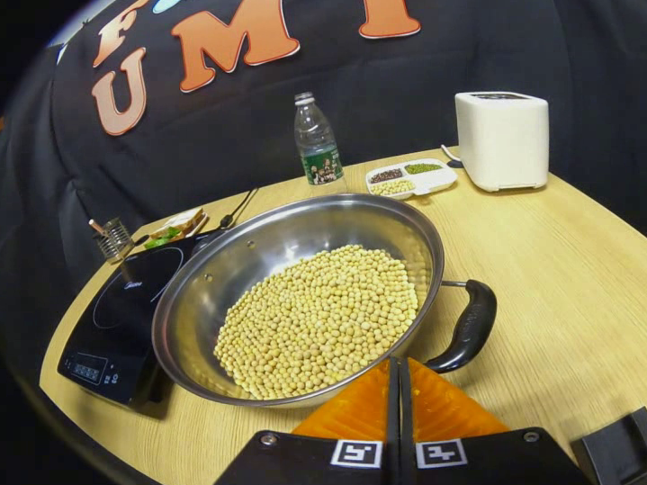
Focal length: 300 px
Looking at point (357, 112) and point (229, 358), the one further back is point (357, 112).
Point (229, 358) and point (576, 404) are 10.7 inches apart.
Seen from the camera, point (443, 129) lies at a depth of 25.2 inches.
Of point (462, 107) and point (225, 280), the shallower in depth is point (225, 280).
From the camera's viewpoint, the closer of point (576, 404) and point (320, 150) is point (576, 404).
